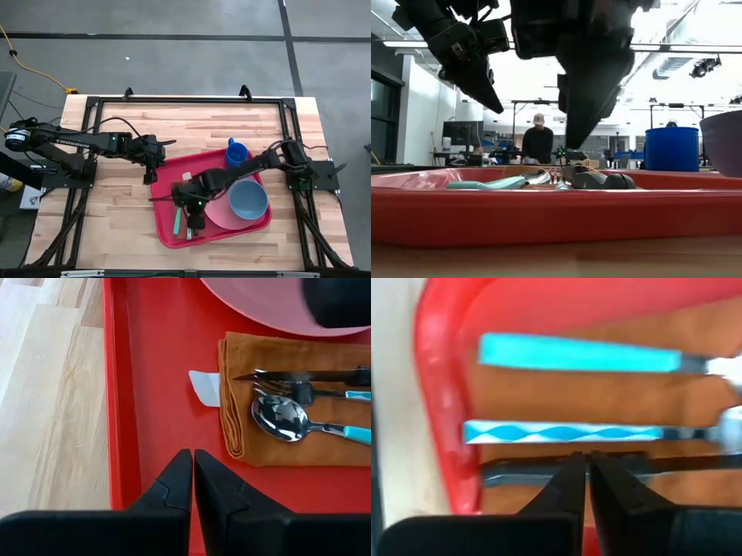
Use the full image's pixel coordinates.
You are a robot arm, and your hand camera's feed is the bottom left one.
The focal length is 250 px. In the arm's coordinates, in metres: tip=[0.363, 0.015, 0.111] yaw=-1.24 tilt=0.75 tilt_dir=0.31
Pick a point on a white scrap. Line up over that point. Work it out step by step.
White scrap: at (203, 386)
Going straight down, the gripper lands at: (182, 492)
Offset right in the image ~ 0.020 m
Offset up in the image ~ 0.096 m
Image right, in the arm's axes = (cos(yaw), sin(yaw)) = (cos(-1.24), sin(-1.24)) = (0.325, -0.946)
Image up, in the arm's axes = (-sin(yaw), cos(yaw)) = (0.946, 0.325)
Move = offset right * image right + offset up * image up = 0.020 * (0.325, -0.946) + 0.096 * (0.946, 0.325) = (0.097, 0.012) m
New position = tip + move = (0.363, 0.015) + (0.097, 0.012) = (0.460, 0.027) m
Distance to move = sqrt(0.097**2 + 0.012**2) = 0.098 m
Already lined up (within 0.02 m)? 0.098 >= 0.02, so no
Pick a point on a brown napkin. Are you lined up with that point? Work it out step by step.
Brown napkin: at (236, 425)
Going straight down, the gripper lands at: (182, 492)
Offset right in the image ~ 0.046 m
Offset up in the image ~ 0.054 m
Image right, in the arm's axes = (cos(yaw), sin(yaw)) = (cos(-1.24), sin(-1.24)) = (0.325, -0.946)
Image up, in the arm's axes = (-sin(yaw), cos(yaw)) = (0.946, 0.325)
Move = offset right * image right + offset up * image up = 0.046 * (0.325, -0.946) + 0.054 * (0.946, 0.325) = (0.066, -0.026) m
New position = tip + move = (0.363, 0.015) + (0.066, -0.026) = (0.429, -0.011) m
Distance to move = sqrt(0.066**2 + (-0.026)**2) = 0.071 m
Lined up (within 0.02 m)? 0.071 >= 0.02, so no
